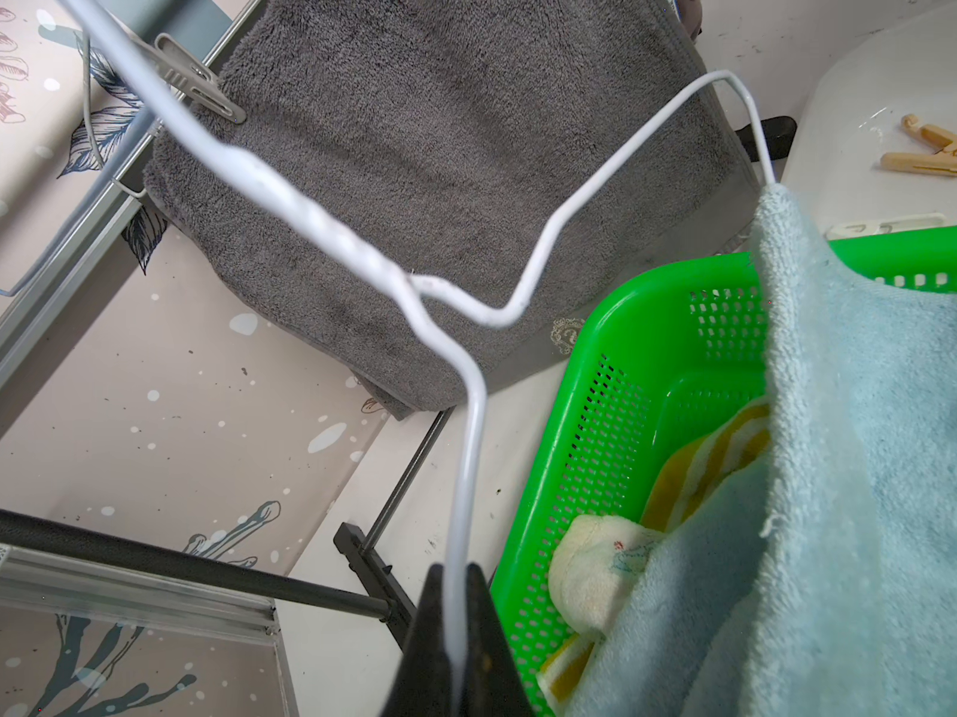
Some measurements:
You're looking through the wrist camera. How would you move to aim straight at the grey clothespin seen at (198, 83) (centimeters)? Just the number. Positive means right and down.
[-16.8, -11.6]
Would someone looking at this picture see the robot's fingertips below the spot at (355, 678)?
no
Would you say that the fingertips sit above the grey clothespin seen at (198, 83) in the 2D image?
no
